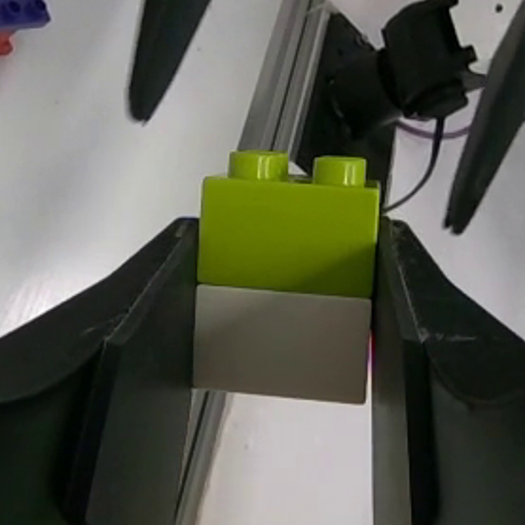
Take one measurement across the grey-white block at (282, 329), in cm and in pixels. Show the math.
Physical size ≈ 1.9 cm
Opposite edges: (277, 395), (285, 293)
Apparent size = √((285 − 277)² + (395 − 293)²) = 102 px
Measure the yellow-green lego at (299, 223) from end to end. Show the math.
Physical size ≈ 3.1 cm
Opposite edges: (202, 216), (376, 229)
Apparent size = √((376 − 202)² + (229 − 216)²) = 174 px
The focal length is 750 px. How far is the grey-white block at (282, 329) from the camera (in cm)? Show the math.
Distance from the camera = focal length × physical size ÷ apparent size = 750 × 1.9 ÷ 102 = 14.0 cm
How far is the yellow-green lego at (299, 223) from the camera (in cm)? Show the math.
Distance from the camera = focal length × physical size ÷ apparent size = 750 × 3.1 ÷ 174 = 13.4 cm
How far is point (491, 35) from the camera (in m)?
0.564
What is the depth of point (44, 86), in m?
0.449
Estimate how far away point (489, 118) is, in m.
0.170
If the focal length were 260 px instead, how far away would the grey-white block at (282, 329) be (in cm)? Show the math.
Distance from the camera = focal length × physical size ÷ apparent size = 260 × 1.9 ÷ 102 = 4.8 cm
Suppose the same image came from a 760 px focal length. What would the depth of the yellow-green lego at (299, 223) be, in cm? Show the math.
Distance from the camera = focal length × physical size ÷ apparent size = 760 × 3.1 ÷ 174 = 13.5 cm
